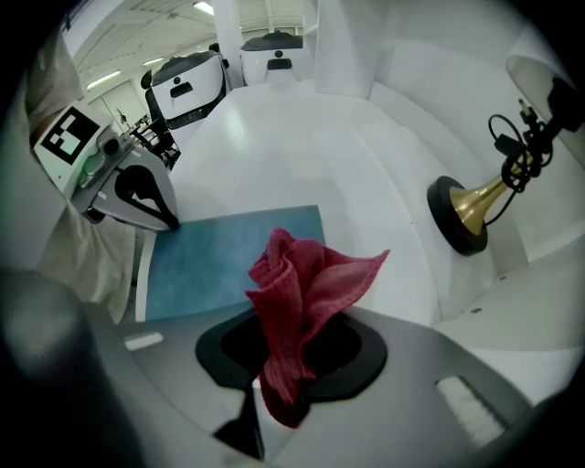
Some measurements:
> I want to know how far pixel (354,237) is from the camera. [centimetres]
15 centimeters.
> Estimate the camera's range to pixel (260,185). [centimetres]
18 centimeters.
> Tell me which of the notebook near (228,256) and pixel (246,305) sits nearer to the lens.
Pixel (246,305).
